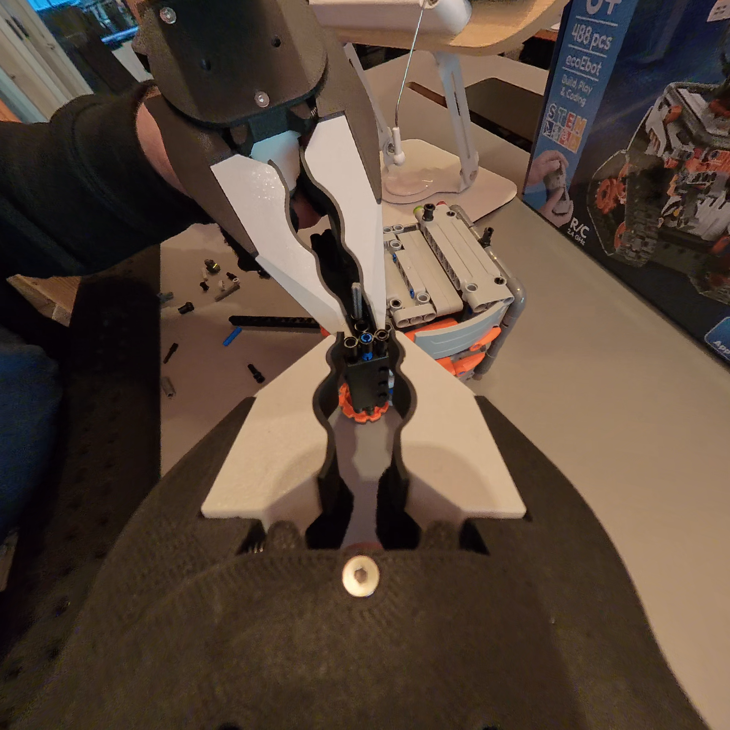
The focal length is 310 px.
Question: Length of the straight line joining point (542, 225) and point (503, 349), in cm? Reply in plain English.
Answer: They're about 16.6 centimetres apart.

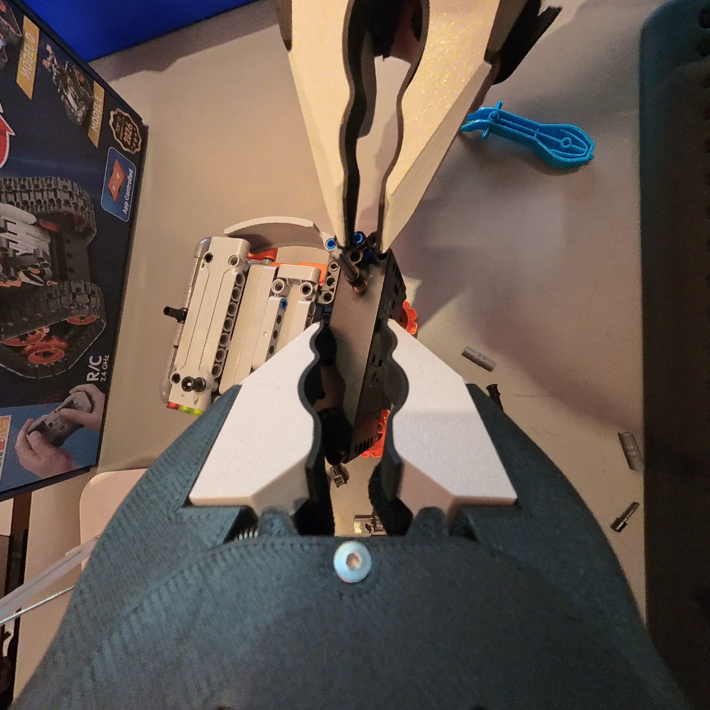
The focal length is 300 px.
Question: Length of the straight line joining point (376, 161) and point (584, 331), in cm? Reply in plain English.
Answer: They're about 20.7 centimetres apart.

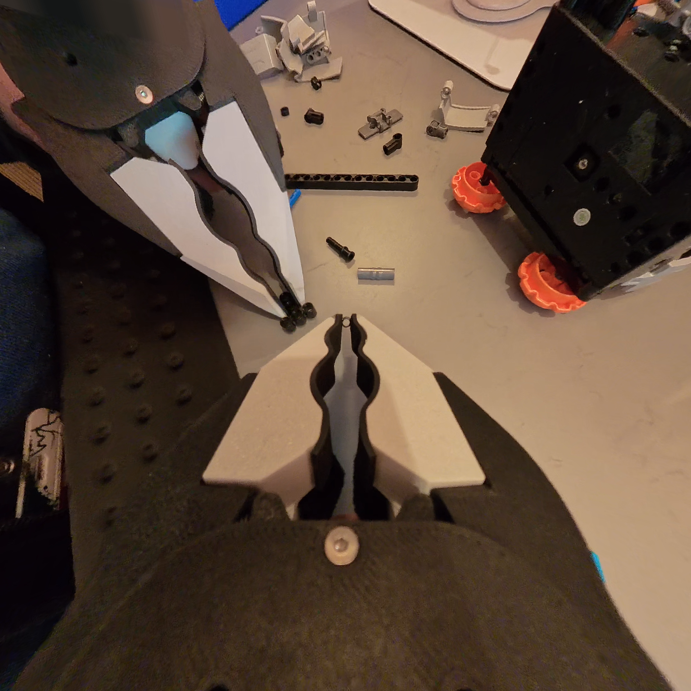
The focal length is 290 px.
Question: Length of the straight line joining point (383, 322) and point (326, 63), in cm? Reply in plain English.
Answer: They're about 27.3 centimetres apart.

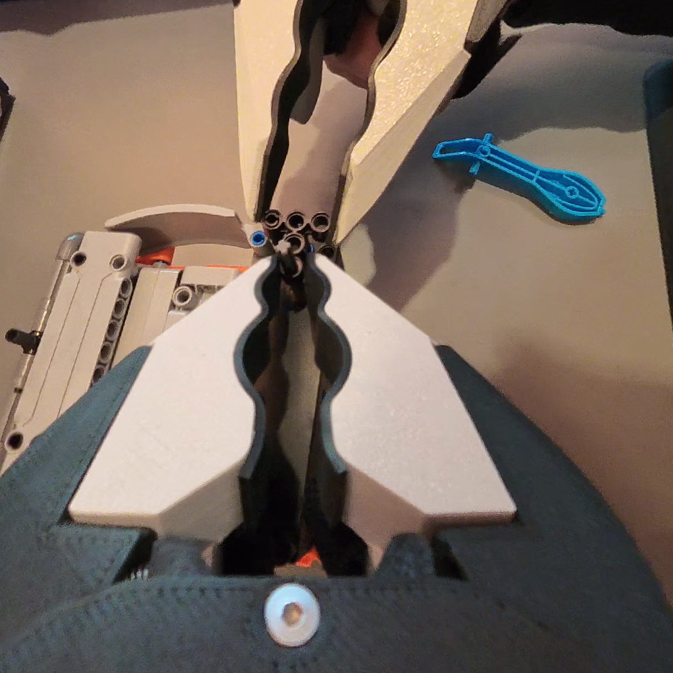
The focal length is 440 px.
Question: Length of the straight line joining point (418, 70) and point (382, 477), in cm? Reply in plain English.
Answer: They're about 11.3 centimetres apart.

